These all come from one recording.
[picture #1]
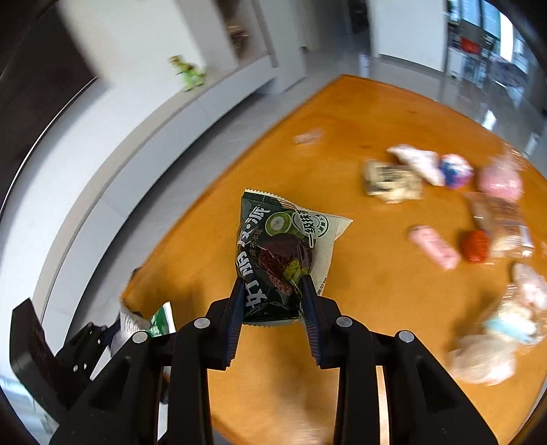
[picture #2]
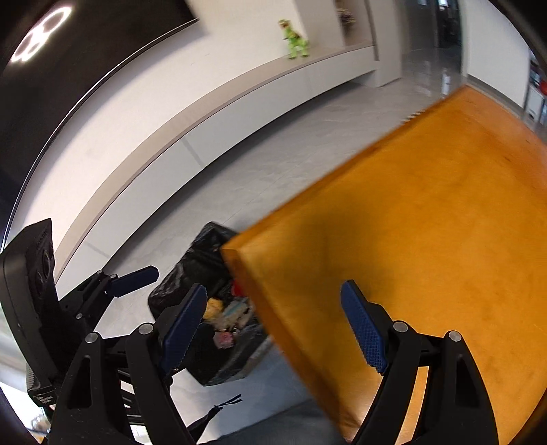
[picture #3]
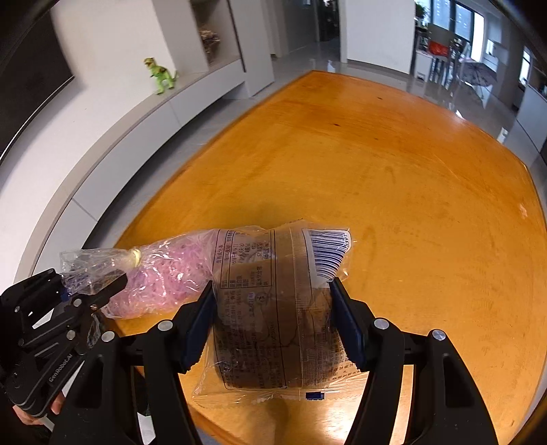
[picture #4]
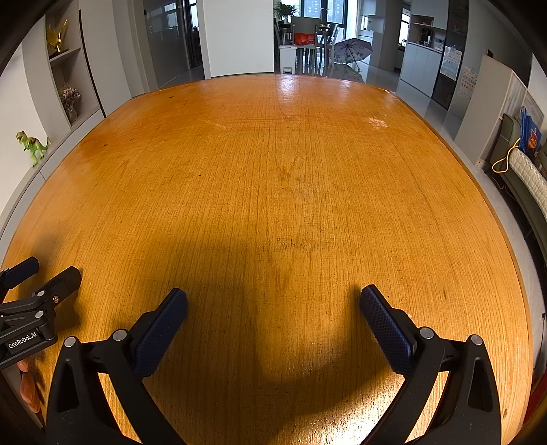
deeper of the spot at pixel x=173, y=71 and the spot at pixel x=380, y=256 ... the spot at pixel x=173, y=71
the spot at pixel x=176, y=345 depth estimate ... 8.8 cm
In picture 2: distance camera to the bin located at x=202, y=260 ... 58.3 cm
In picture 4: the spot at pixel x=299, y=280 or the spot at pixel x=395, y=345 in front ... the spot at pixel x=395, y=345
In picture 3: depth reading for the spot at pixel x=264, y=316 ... 9.0 cm
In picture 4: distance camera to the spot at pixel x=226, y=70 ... 180.1 cm
